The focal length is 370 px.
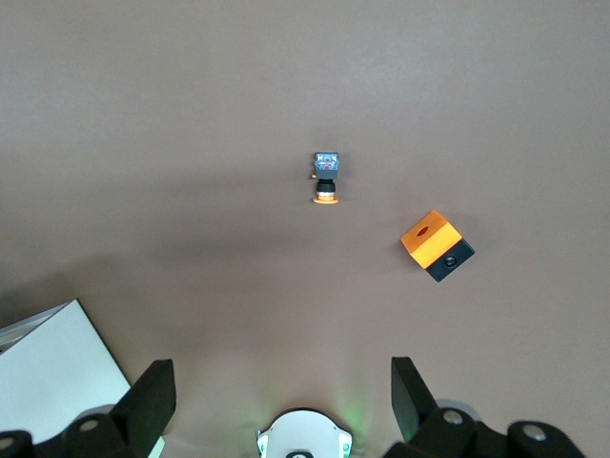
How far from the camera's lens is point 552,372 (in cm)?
67.8

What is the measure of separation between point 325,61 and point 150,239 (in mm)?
406

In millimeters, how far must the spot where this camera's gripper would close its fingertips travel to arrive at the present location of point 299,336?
529

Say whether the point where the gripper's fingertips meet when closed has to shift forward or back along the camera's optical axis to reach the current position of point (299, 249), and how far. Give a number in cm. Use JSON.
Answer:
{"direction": "forward", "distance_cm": 46.1}

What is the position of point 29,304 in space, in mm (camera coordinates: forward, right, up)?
(675, -514, -137)

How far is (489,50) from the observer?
1.708ft

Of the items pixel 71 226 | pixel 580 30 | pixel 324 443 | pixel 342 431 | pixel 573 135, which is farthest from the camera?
pixel 342 431

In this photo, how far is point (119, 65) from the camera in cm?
54.6

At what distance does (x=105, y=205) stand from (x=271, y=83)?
0.34m

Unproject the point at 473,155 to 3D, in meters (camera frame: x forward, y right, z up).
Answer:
(0.566, 0.256, 0.116)

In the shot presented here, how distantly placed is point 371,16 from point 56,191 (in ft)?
1.86

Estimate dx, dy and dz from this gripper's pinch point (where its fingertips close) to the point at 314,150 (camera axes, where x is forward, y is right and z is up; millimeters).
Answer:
(410, 22, 184)

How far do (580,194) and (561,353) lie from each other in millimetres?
297

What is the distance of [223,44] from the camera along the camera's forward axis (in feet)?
1.75

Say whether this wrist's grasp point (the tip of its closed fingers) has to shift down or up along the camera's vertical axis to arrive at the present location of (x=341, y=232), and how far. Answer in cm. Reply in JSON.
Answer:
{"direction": "up", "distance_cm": 5.7}

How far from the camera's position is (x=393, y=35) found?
52.0 cm

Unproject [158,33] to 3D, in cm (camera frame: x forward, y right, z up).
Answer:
(53.1, -21.6, 28.6)

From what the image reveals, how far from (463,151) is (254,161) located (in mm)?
324

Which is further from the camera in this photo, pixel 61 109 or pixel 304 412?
pixel 304 412

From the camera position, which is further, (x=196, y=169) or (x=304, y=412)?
(x=304, y=412)

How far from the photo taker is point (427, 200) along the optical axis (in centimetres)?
59.0

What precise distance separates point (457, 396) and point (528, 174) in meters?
0.43

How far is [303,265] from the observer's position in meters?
0.63

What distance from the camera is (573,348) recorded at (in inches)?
26.00

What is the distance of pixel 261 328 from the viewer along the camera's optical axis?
67.4cm

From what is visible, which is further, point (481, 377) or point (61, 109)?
point (481, 377)

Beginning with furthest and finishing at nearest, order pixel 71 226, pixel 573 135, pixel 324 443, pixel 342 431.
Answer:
pixel 342 431, pixel 324 443, pixel 71 226, pixel 573 135
